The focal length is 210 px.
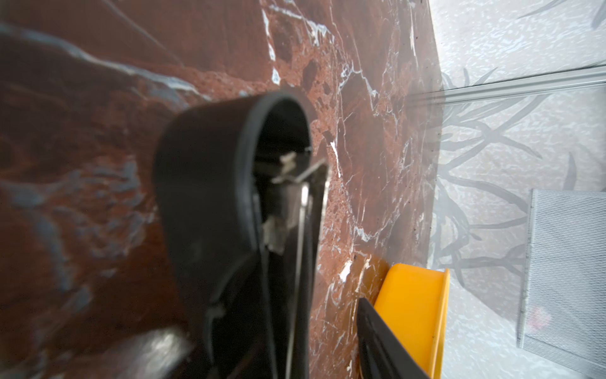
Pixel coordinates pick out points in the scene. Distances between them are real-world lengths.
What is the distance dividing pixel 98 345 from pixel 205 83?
0.08 metres

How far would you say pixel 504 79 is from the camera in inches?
22.95

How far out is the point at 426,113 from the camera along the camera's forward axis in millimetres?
412

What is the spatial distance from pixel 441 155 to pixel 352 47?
67.0 centimetres

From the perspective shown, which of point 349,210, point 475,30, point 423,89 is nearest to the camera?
point 349,210

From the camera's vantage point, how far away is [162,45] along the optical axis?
0.210 feet

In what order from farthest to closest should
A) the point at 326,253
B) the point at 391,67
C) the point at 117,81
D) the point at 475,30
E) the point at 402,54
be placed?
the point at 475,30 > the point at 402,54 > the point at 391,67 > the point at 326,253 > the point at 117,81

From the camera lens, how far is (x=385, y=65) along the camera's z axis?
0.705 feet

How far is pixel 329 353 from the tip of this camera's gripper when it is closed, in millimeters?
106

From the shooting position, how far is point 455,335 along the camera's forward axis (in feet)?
2.07

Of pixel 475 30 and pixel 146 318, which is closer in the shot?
pixel 146 318

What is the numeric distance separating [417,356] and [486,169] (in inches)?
25.24

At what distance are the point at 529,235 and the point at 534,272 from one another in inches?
2.96

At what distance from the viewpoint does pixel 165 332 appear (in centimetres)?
7.2

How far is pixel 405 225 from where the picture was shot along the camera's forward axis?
0.35m

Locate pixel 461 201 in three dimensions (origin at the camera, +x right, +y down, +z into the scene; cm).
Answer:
(48.5, 3.7, 64.5)

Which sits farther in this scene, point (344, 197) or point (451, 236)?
point (451, 236)

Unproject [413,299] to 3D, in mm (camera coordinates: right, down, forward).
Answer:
(119, 112, 228)

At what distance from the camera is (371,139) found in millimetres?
203

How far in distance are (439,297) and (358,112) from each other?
19.5 centimetres

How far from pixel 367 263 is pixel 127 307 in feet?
0.66

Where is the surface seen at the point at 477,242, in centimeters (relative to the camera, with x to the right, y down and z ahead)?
(50.8, 14.6, 61.5)

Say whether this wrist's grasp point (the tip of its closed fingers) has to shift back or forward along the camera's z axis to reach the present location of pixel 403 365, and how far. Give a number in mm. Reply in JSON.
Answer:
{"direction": "back", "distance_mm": 35}

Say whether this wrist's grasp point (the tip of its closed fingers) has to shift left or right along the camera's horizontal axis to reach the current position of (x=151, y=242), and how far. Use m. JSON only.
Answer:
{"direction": "left", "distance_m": 0.046}

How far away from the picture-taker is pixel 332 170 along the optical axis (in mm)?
149

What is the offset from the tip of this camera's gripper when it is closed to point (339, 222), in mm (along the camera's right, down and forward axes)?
(30, -27, 71)

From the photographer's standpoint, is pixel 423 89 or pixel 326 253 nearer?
pixel 326 253
